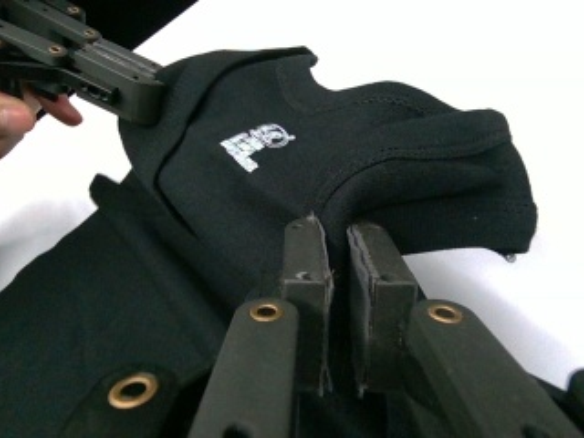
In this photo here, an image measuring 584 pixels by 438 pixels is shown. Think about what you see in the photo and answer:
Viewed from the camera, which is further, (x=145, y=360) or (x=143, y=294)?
(x=143, y=294)

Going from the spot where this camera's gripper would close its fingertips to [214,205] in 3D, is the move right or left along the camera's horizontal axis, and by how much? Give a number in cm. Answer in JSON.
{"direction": "left", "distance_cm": 3.7}

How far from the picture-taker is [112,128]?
0.381 metres

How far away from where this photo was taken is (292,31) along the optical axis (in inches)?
14.47

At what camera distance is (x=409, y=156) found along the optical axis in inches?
4.17

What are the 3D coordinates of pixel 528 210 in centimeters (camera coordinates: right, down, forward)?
(6.6, -0.2, 10.9)

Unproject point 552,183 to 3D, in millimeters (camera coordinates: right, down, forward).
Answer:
(132, -18, 199)

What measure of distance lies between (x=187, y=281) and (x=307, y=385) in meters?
0.173

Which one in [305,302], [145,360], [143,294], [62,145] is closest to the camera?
[305,302]

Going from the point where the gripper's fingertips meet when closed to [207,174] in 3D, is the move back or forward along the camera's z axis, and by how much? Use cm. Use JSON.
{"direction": "forward", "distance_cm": 4.5}

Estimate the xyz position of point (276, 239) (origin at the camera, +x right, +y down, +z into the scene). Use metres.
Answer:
(-0.005, 0.006, 0.119)

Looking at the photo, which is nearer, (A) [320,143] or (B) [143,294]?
(A) [320,143]

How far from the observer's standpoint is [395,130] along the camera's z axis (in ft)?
0.379

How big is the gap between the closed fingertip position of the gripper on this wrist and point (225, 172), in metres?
0.057

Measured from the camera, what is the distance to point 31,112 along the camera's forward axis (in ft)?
0.635

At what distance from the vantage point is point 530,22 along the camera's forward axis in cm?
27.1

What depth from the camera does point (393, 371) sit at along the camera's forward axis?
0.077 metres

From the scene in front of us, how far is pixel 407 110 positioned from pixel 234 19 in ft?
1.191

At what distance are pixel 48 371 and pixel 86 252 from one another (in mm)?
85

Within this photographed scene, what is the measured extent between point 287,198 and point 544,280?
0.431 feet

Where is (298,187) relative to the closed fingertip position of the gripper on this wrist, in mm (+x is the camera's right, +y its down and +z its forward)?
(-7, -18, 8)

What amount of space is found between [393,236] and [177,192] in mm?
93

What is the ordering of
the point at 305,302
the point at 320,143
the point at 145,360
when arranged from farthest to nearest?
the point at 145,360
the point at 320,143
the point at 305,302

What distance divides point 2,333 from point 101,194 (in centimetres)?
11.7

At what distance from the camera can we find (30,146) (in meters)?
0.419

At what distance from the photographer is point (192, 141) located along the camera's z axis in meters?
0.170

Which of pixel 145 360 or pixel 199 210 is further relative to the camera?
pixel 145 360
